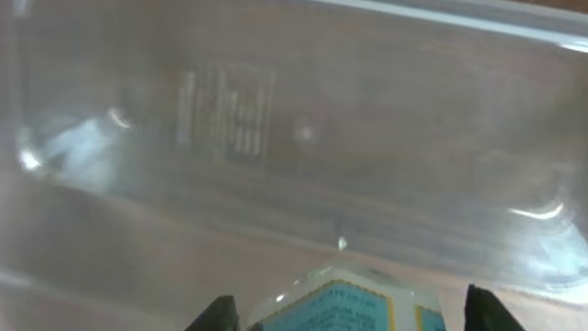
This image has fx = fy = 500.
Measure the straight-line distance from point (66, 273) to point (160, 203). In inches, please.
3.1 inches.
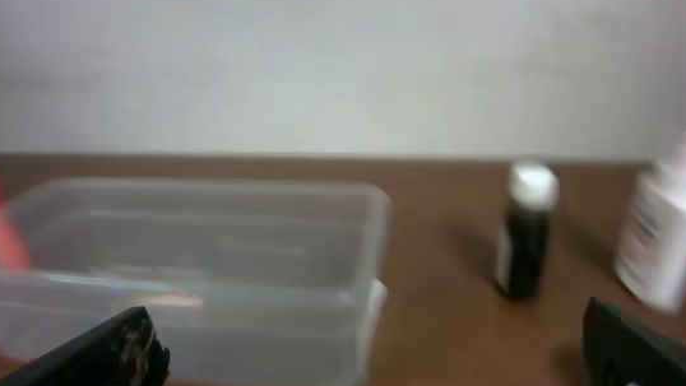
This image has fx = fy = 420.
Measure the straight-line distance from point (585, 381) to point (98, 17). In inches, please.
30.2 inches.
